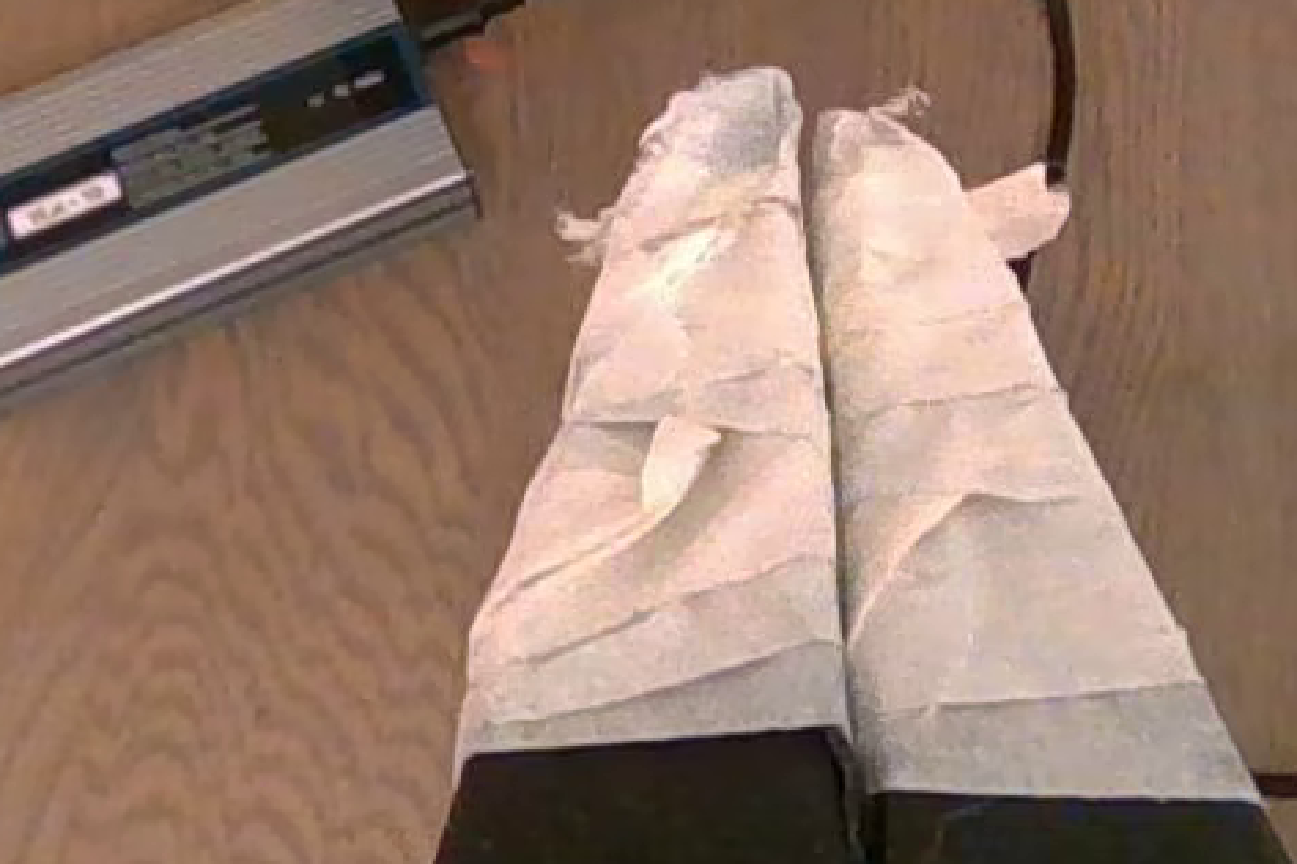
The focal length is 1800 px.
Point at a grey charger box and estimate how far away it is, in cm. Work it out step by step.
Position in the image: (130, 198)
Edge pixels: (101, 59), (206, 321)
Size in the image = sqrt((206 - 101)^2 + (321 - 59)^2) = 282 px
Actual size: about 11.4 cm
Depth = focal length * actual size / size in the image = 1800 * 11.4 / 282 = 72.8 cm
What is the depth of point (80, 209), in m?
0.70
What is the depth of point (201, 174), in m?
0.71
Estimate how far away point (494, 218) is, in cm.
76.1
